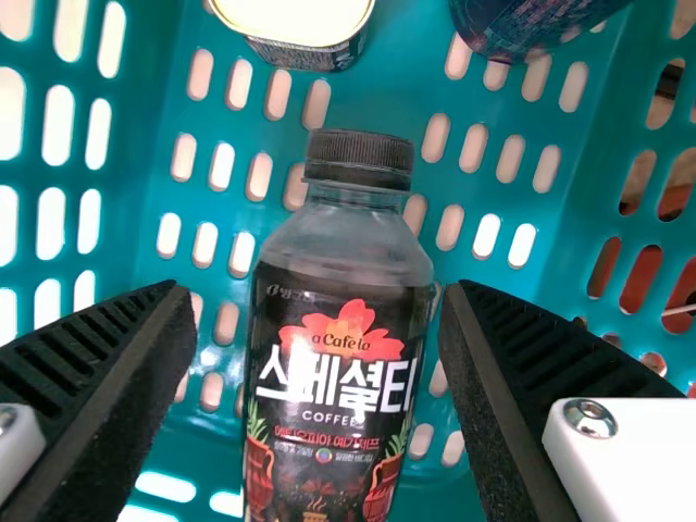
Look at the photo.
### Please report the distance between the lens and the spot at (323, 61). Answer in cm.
16.2 cm

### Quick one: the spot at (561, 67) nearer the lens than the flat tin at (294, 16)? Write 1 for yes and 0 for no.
0

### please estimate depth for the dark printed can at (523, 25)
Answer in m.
0.141 m

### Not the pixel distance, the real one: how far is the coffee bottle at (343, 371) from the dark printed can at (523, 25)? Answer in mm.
130 mm

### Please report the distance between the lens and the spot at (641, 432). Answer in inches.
2.4 in

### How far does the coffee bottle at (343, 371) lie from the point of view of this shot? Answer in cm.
13.6 cm

